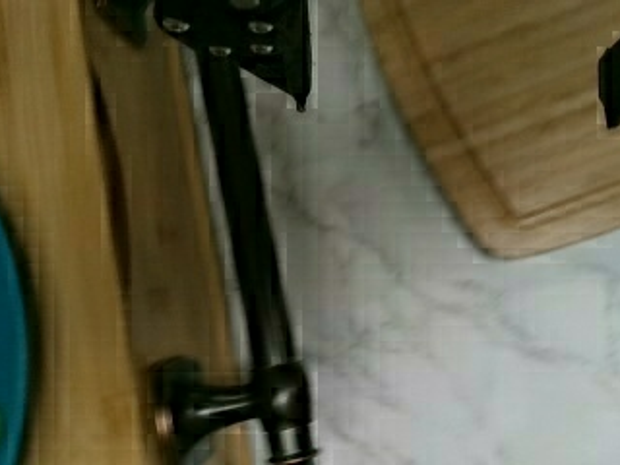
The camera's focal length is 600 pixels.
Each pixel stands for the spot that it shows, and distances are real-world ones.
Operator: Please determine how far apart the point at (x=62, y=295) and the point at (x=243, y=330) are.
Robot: About 137 millimetres
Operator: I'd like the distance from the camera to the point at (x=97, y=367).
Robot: About 245 millimetres
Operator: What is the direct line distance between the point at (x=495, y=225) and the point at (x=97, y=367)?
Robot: About 215 millimetres
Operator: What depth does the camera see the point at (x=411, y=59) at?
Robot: About 354 millimetres
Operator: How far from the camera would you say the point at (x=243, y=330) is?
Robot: About 370 millimetres
